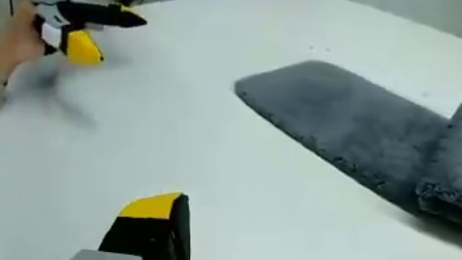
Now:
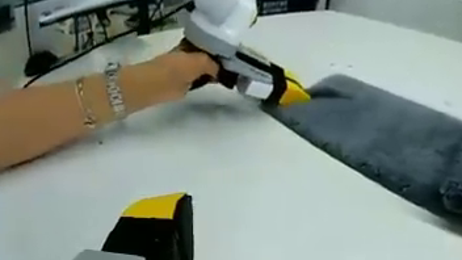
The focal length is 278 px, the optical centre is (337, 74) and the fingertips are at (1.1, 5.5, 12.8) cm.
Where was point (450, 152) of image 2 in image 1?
[427, 150]
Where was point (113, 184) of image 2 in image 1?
[92, 168]
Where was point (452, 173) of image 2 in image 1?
[428, 174]
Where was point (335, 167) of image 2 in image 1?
[310, 159]
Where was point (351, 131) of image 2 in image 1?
[327, 122]
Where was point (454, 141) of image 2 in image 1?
[432, 137]
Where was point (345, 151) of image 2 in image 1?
[320, 144]
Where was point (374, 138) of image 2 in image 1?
[351, 130]
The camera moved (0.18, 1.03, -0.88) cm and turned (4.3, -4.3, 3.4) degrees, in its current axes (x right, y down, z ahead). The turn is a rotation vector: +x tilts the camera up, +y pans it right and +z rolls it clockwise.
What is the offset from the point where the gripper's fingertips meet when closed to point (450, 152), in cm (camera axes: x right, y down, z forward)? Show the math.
Same point in image 1: (427, 150)
Lens distortion: too large to triangulate
Depth ≈ 28.3 cm
Right of the camera ≈ 12.6 cm
Down from the camera ≈ 8.7 cm
From the fingertips = (right, down, depth) - fingertips = (12.6, 8.7, 28.3) - (1.1, 5.5, 12.8) = (11.5, 3.2, 15.5) cm
Between the fingers? no
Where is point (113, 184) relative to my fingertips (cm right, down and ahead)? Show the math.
Same point in image 1: (92, 168)
Lens distortion: too large to triangulate
Depth ≈ 17.9 cm
Right of the camera ≈ -20.7 cm
Down from the camera ≈ 10.1 cm
From the fingertips = (right, down, depth) - fingertips = (-20.7, 10.1, 17.9) - (1.1, 5.5, 12.8) = (-21.8, 4.6, 5.1) cm
Between the fingers? no
